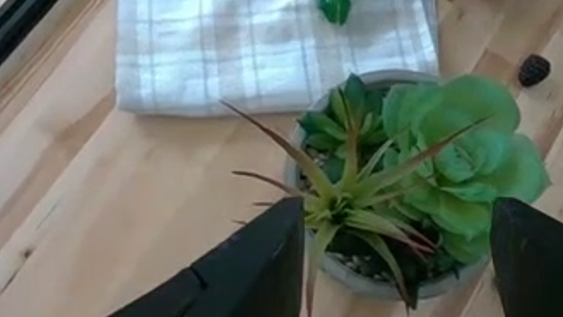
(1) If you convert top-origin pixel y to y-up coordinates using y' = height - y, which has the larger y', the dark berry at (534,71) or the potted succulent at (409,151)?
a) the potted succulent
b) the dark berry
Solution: b
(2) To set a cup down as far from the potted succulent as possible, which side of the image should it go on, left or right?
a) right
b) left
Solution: b
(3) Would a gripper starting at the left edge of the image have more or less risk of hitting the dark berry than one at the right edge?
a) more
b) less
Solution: b
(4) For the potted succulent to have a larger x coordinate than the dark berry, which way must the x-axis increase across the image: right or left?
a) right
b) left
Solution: b
